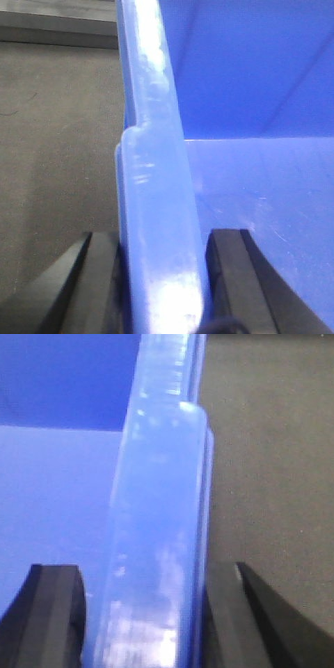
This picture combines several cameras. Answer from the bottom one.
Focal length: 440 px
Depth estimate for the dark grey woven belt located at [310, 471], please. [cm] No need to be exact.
Approx. 67 centimetres.
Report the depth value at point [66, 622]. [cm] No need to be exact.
Approx. 9 centimetres.
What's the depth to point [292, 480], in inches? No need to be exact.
Approx. 26 inches.
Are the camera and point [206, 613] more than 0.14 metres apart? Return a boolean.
False
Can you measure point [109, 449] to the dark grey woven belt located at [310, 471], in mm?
Approx. 438 millimetres.
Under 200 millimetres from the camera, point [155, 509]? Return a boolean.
True
